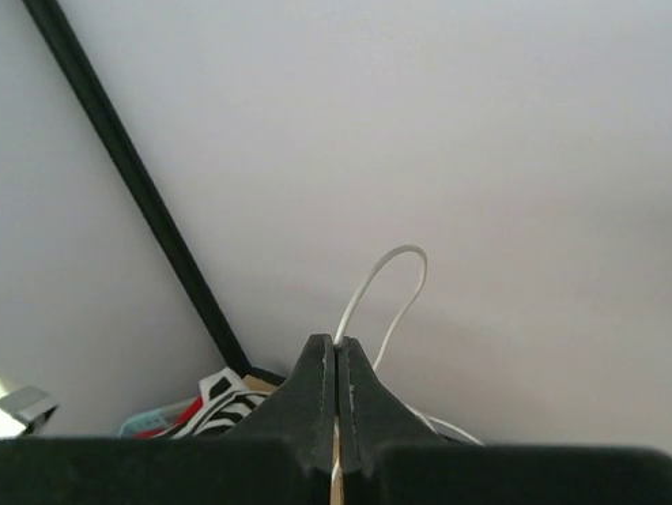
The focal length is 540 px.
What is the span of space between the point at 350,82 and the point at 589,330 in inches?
12.67

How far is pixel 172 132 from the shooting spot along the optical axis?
2.330 feet

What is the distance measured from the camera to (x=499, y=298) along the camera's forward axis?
54.0 cm

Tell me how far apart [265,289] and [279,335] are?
0.346 feet

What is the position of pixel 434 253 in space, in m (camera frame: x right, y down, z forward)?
(0.103, 0.002, 0.558)

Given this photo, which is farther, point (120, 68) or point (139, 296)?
point (139, 296)

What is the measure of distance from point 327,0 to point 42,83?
1.478ft

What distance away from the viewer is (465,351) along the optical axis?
622 millimetres

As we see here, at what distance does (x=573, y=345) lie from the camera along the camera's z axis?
1.703ft

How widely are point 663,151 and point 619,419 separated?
12.12 inches

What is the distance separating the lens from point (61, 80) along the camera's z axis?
729mm

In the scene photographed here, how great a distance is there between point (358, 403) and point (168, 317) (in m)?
0.867

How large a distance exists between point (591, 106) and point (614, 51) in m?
0.040

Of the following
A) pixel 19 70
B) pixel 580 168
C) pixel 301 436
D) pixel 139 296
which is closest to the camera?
pixel 301 436

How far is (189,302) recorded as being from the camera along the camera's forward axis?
0.938 m

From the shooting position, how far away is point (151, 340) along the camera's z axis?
886mm

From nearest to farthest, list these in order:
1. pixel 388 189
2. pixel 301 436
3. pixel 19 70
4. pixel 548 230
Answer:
pixel 301 436 → pixel 548 230 → pixel 388 189 → pixel 19 70

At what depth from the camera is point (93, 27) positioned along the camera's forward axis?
67.5cm

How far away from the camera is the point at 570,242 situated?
17.91 inches

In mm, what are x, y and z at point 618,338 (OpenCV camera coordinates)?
(262, 79, 482)

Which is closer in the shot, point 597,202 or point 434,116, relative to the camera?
point 597,202

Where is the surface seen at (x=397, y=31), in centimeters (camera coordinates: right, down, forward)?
(5.0, -17.6, 43.6)

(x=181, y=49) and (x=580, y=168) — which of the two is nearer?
(x=580, y=168)
